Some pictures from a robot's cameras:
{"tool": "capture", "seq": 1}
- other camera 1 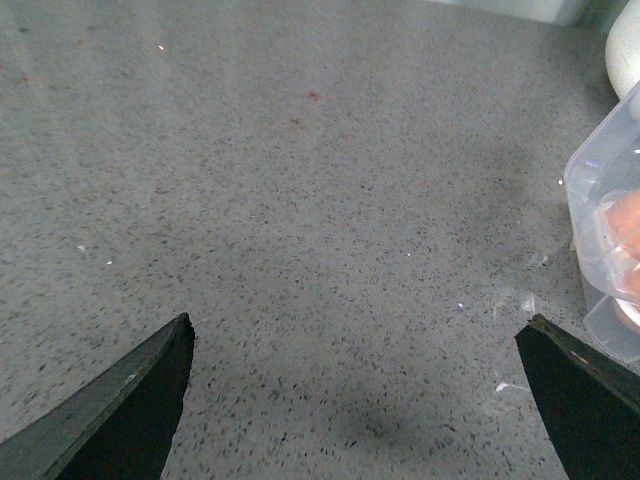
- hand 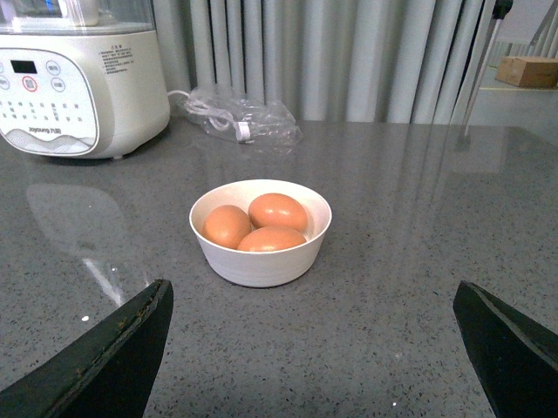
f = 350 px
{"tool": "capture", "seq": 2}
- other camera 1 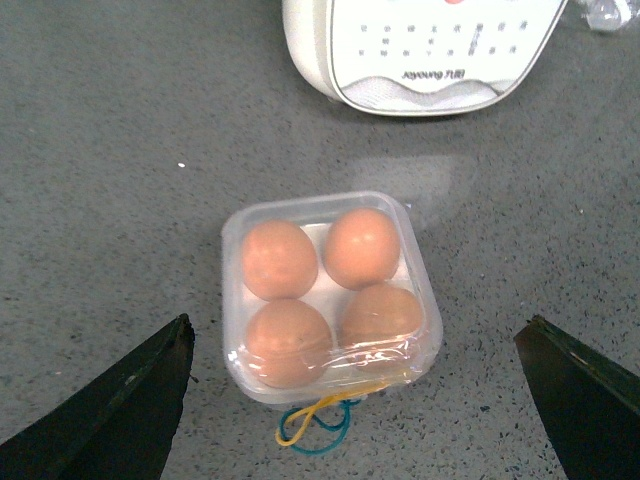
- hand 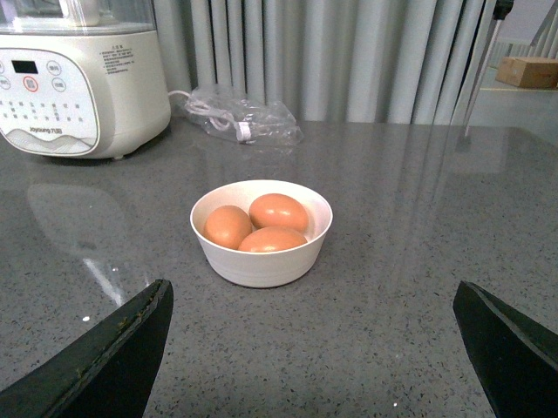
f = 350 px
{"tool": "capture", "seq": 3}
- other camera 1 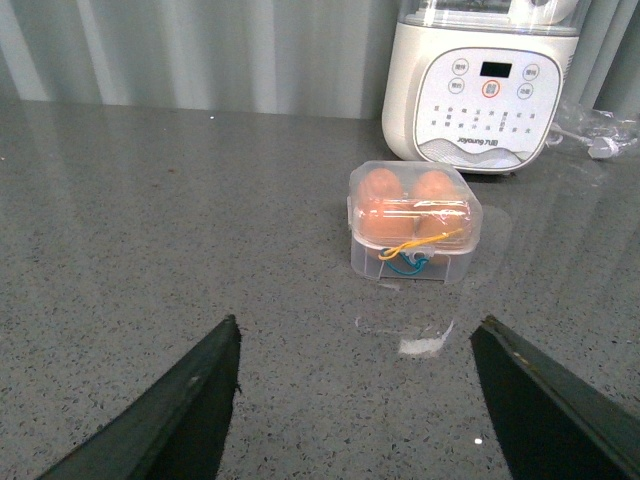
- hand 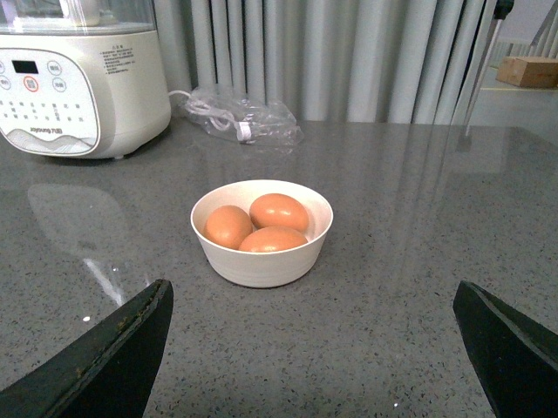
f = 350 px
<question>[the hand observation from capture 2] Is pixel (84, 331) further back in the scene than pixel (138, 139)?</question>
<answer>No</answer>
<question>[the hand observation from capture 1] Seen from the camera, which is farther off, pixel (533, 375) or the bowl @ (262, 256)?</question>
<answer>bowl @ (262, 256)</answer>
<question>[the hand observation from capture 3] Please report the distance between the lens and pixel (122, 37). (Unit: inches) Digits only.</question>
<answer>17</answer>
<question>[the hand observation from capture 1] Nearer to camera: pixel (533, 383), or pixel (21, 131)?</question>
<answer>pixel (533, 383)</answer>
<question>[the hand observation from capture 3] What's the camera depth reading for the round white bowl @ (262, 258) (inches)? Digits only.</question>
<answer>10</answer>
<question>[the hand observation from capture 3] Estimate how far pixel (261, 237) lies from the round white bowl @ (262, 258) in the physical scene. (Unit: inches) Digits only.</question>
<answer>1</answer>
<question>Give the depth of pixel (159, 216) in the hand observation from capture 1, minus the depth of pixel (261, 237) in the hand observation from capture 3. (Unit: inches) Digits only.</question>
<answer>4</answer>
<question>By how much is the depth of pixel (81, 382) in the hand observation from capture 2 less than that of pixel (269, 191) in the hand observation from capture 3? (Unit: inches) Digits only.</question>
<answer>11</answer>
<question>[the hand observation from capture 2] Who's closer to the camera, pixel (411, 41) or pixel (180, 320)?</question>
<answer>pixel (180, 320)</answer>
